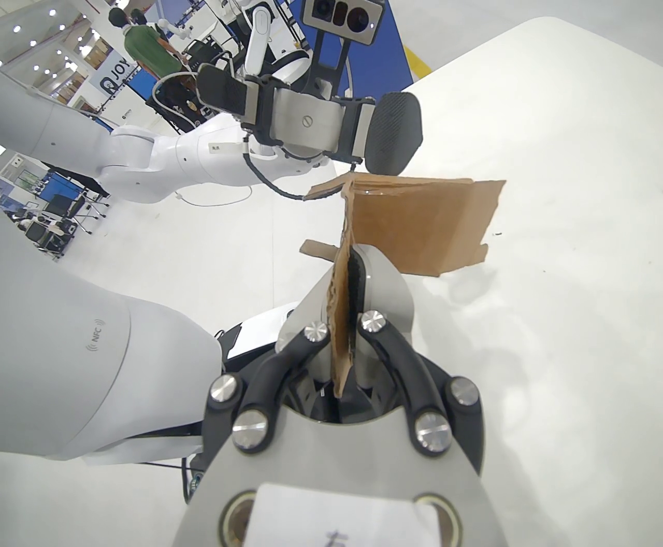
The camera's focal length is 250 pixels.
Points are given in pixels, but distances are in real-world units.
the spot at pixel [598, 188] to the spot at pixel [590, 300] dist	16.3 cm
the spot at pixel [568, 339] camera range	27.1 cm
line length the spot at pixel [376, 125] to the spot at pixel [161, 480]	199.6 cm
